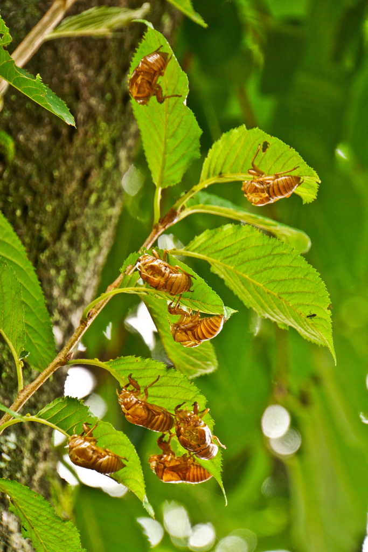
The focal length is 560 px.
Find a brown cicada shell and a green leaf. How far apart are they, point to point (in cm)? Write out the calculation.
Brown cicada shell: pixel (176, 466), depth ~ 25.8 cm
Green leaf: pixel (166, 119), depth ~ 27.1 cm
Offset in the image plane ~ 16.4 cm
Depth offset = 27.1 - 25.8 = 1.3 cm
Straight-line distance = sqrt(offset in the image plane**2 + depth offset**2) = sqrt(16.4**2 + 1.3**2) = 16.5 cm
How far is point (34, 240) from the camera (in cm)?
34.8
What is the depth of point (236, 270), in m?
0.25
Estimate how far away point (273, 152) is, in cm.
25.6
